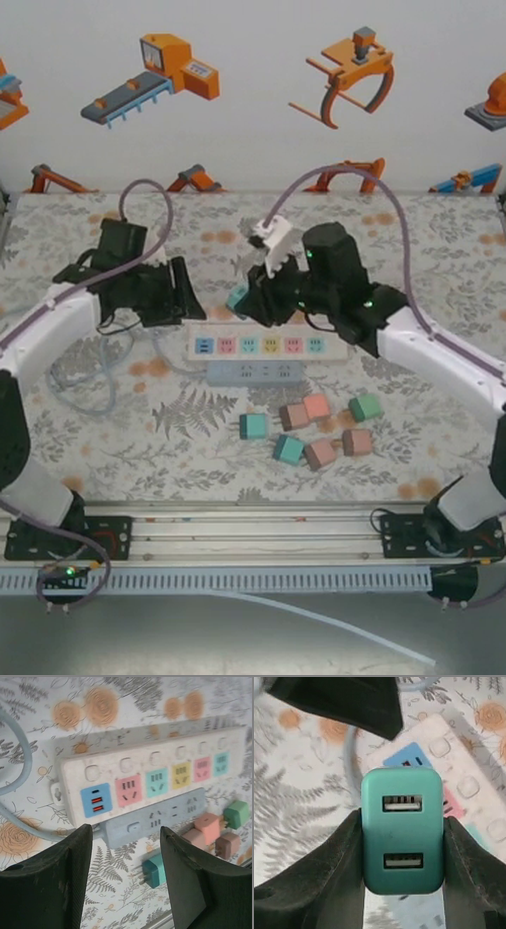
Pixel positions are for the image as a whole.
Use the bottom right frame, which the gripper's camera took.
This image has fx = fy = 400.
Distance of the boxy teal plug @ (401, 809) from the lens? A rough figure will do. Answer: 12 cm
What's your best estimate of how long the boxy teal plug @ (401, 809) is? A rough figure will do. Answer: 4 cm
6 cm wide hole, the boxy teal plug @ (401, 809) pass or not Answer: yes
